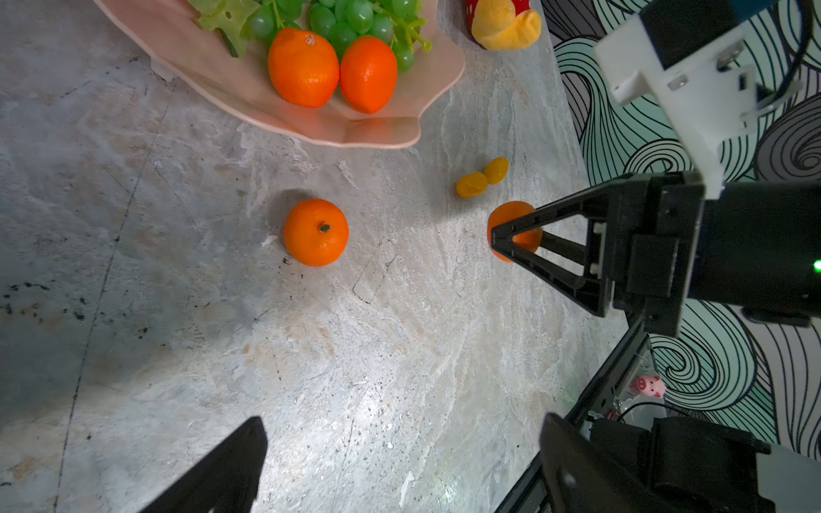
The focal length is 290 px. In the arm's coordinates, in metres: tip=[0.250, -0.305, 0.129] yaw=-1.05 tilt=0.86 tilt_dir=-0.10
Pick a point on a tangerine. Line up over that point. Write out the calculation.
Tangerine: at (314, 234)
Where the gripper would land: (299, 377)
Error right in the image: about -0.005 m (as if seen from straight overhead; perspective puts the point's pixel right of the landing spot)
Error up in the image: about 0.084 m
Image right, in the arm's axes = (cos(yaw), sin(yaw)) = (cos(-1.05), sin(-1.05)) = (0.498, -0.867)
Image up, in the arm's axes = (-sin(yaw), cos(yaw)) = (0.867, 0.498)
Move = error right * image right + error up * image up = -0.005 * (0.498, -0.867) + 0.084 * (0.867, 0.498) = (0.070, 0.046) m
New position = tip + move = (0.250, -0.305) + (0.070, 0.046) = (0.320, -0.259) m
Distance to move = sqrt(0.070^2 + 0.046^2) = 0.084 m
Lined up already (within 0.02 m)? 0.084 >= 0.02, so no
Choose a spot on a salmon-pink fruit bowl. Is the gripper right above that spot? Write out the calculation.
Salmon-pink fruit bowl: at (232, 81)
Where the gripper would land: (299, 377)
Error right in the image: about -0.057 m
Error up in the image: about 0.163 m
Image right, in the arm's axes = (cos(yaw), sin(yaw)) = (cos(-1.05), sin(-1.05)) = (0.498, -0.867)
Image up, in the arm's axes = (-sin(yaw), cos(yaw)) = (0.867, 0.498)
Move = error right * image right + error up * image up = -0.057 * (0.498, -0.867) + 0.163 * (0.867, 0.498) = (0.113, 0.131) m
New position = tip + move = (0.250, -0.305) + (0.113, 0.131) = (0.363, -0.174) m
Distance to move = sqrt(0.113^2 + 0.131^2) = 0.173 m
Lined up (within 0.02 m)? 0.173 >= 0.02, so no
